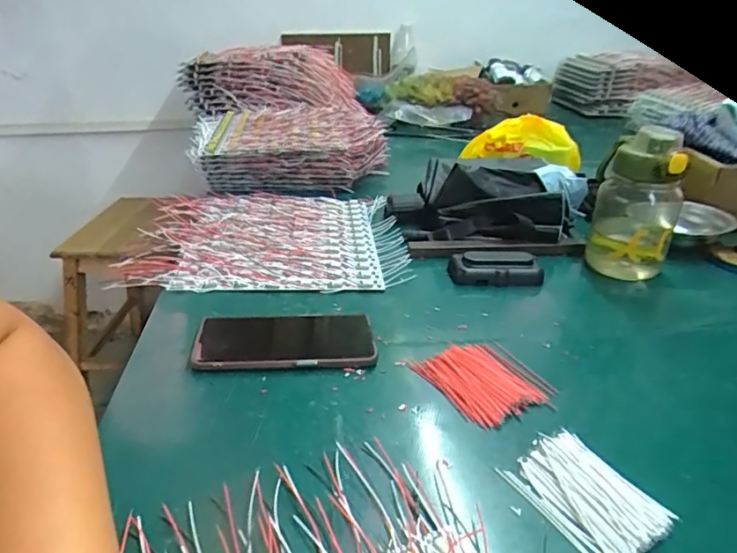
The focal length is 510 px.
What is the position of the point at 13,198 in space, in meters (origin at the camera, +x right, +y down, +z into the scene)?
(-1.044, -0.229, 1.462)

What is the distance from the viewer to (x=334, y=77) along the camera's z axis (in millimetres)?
1221

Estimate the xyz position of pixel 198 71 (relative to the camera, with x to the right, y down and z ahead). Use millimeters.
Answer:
(-389, -468, 1144)

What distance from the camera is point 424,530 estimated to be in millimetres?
316

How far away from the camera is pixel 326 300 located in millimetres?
563

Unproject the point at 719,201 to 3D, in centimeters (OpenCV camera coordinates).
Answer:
(48.2, -10.4, 71.2)

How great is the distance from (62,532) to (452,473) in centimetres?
24.1

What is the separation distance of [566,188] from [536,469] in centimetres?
43.7

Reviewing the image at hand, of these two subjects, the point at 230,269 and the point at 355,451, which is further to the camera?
the point at 230,269

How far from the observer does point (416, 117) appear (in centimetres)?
118.3

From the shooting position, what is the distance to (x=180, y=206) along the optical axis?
0.733 metres

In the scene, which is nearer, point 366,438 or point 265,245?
point 366,438

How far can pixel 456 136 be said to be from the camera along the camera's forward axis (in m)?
1.154

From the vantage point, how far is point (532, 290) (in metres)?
0.589

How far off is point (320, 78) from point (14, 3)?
84.8cm

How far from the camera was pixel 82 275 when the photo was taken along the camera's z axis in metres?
1.162

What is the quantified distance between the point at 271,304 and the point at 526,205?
0.339m

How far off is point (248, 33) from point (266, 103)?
0.276 meters

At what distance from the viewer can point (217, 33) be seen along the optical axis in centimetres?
127.7

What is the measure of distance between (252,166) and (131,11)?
2.563ft

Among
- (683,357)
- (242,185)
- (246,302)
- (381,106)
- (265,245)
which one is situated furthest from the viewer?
(381,106)

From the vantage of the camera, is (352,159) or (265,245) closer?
(265,245)

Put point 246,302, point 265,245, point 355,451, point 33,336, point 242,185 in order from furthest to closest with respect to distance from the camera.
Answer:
point 242,185 > point 265,245 > point 246,302 > point 355,451 > point 33,336
